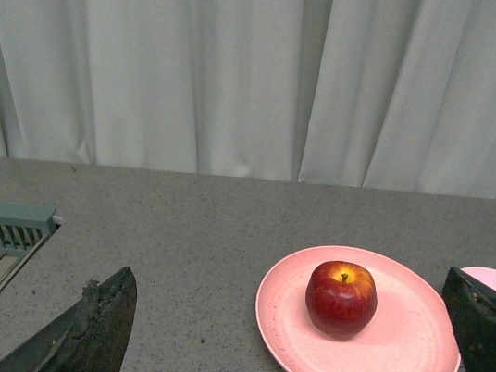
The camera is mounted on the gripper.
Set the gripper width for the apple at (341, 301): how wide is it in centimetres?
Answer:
Roughly 7.5 cm.
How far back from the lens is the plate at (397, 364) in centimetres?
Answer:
Roughly 39.3 cm.
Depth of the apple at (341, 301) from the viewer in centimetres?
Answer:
Roughly 37.5 cm.
